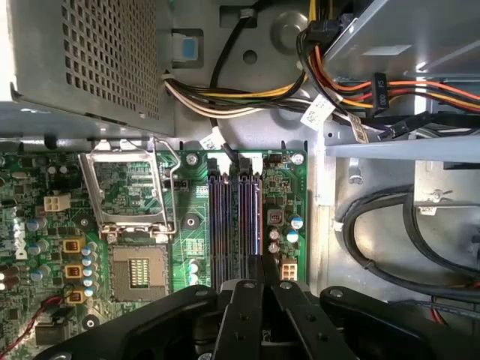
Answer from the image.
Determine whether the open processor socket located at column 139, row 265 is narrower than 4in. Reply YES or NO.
YES
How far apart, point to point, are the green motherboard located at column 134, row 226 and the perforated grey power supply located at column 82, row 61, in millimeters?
Straight line: 134mm.
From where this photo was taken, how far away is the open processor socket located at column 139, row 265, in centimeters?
About 21cm from the camera.
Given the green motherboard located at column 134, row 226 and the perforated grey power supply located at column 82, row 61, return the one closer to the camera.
Closer: the perforated grey power supply
